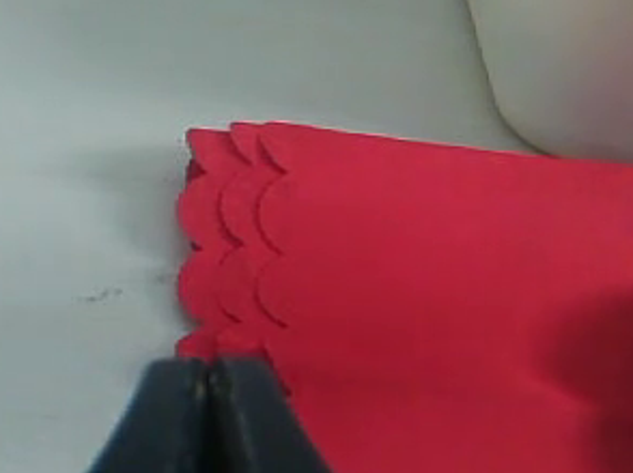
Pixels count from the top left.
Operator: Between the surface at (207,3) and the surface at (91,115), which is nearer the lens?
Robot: The nearer one is the surface at (91,115).
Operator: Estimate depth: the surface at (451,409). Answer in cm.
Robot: It's 34.0 cm away.
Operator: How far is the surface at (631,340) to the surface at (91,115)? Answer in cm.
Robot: It comes to 23.2 cm.
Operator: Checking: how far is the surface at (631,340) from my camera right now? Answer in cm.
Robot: Estimated at 38.3 cm.
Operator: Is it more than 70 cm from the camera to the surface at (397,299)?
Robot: No.
